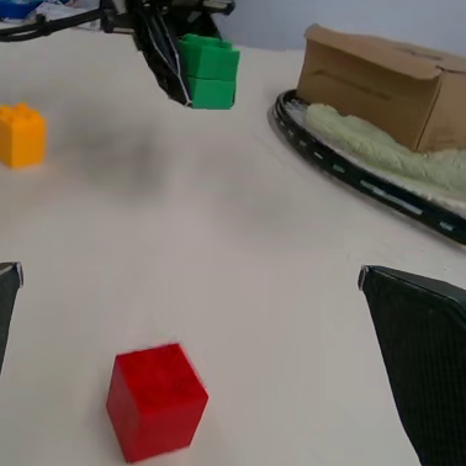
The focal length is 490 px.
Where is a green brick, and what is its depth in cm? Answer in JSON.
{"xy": [210, 58], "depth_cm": 30.6}
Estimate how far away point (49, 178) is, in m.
0.368
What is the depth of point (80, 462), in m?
0.193
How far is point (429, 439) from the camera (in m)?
0.075
